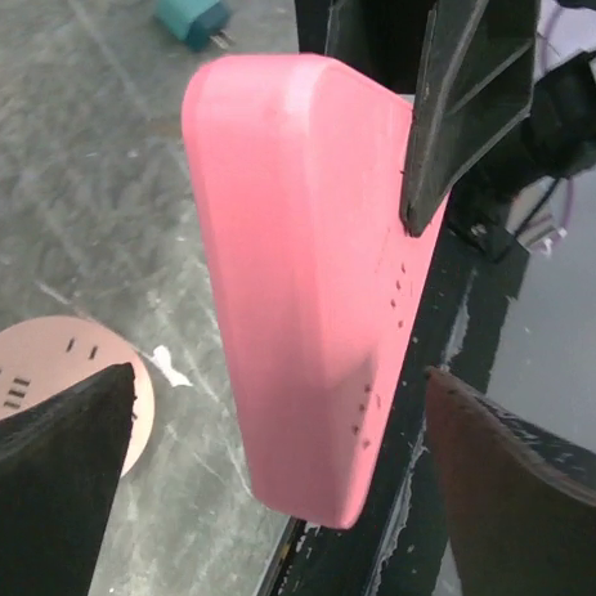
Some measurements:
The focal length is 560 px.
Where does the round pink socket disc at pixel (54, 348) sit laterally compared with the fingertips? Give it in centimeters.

12.9 centimeters left

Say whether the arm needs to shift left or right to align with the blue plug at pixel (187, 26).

Left

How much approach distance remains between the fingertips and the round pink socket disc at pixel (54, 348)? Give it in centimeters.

Approximately 9.3 centimeters

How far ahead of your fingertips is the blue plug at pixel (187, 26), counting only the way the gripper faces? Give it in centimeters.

Approximately 35.2 centimeters

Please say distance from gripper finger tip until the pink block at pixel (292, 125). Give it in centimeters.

Approximately 6.8 centimeters

